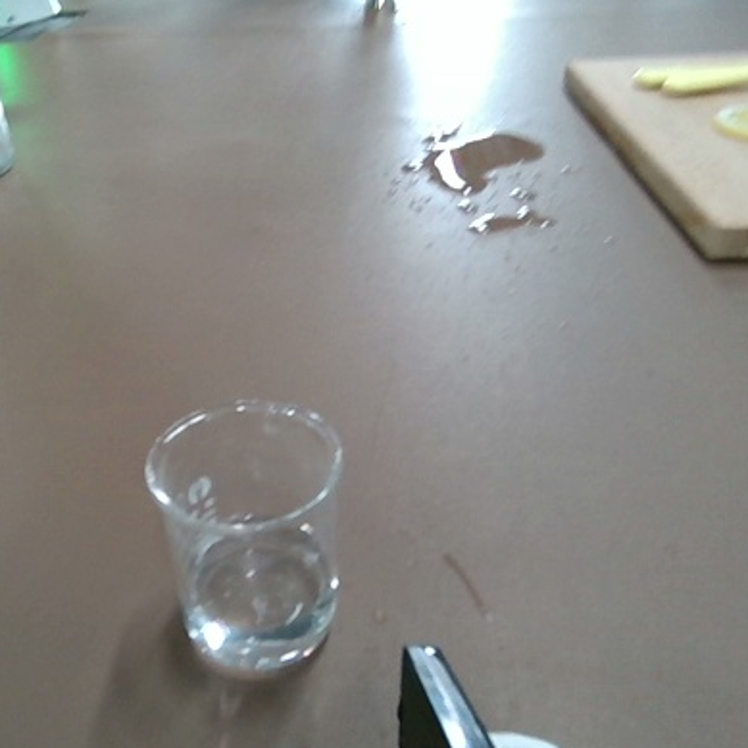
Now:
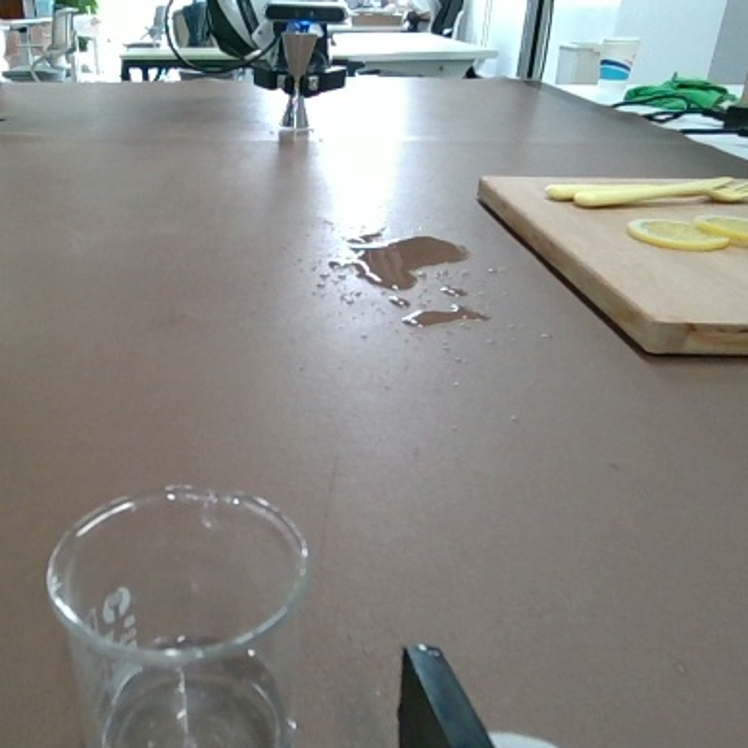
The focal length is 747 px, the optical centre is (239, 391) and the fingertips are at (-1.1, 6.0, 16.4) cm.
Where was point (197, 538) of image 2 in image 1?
[260, 440]
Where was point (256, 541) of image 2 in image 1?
[306, 443]
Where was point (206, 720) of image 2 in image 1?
[269, 577]
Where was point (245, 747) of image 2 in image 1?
[298, 597]
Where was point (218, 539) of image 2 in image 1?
[276, 441]
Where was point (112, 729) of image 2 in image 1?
[198, 582]
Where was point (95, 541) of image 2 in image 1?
[179, 444]
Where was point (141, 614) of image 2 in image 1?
[219, 497]
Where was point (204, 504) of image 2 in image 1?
[265, 415]
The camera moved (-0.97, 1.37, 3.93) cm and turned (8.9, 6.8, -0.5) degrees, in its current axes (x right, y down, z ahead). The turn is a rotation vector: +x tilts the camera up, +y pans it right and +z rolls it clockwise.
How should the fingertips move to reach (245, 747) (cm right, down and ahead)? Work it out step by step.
Same point in image 1: (298, 597)
Lens distortion: small
With the camera's turn undone = (298, 597) rotated by (-8.9, -6.8, 0.5) degrees = (207, 728)
Parallax in x = 207 − 245 = -38 px
Pixels from centre = 207 − 239 = -32 px
Depth = (focal length × move right − pixels from centre × move ahead) / parallax = (747 × (-0.97) − (-32) × 3.93) / (-38) = (-724.59 − (-125.76)) / (-38) = -598.83 / (-38) = 15.8 cm
Right of the camera = (x − centre x) × depth / focal length = (245 − 239) × 15.8 / 747 = 0.1 cm
Down from the camera = (y − centre y) × depth / focal length = (747 − 391) × 15.8 / 747 = 7.5 cm
Offset = (right, down, depth) − fingertips = (0.1, 7.5, 15.8) − (-1.1, 6.0, 16.4) = (1.2, 1.5, -0.6) cm
Between the fingers? maybe
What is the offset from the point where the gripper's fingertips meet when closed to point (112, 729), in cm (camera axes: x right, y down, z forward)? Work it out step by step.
Same point in image 1: (198, 582)
Lens distortion: small, but there's too little parallax to triangulate reliably
Depth ≈ 14.4 cm
Right of the camera = (x − centre x) × depth / focal length = (112 − 239) × 14.4 / 747 = -2.4 cm
Down from the camera = (y − centre y) × depth / focal length = (729 − 391) × 14.4 / 747 = 6.5 cm
Offset = (right, down, depth) − fingertips = (-2.4, 6.5, 14.4) − (-1.1, 6.0, 16.4) = (-1.3, 0.5, -2.0) cm
Between the fingers? yes
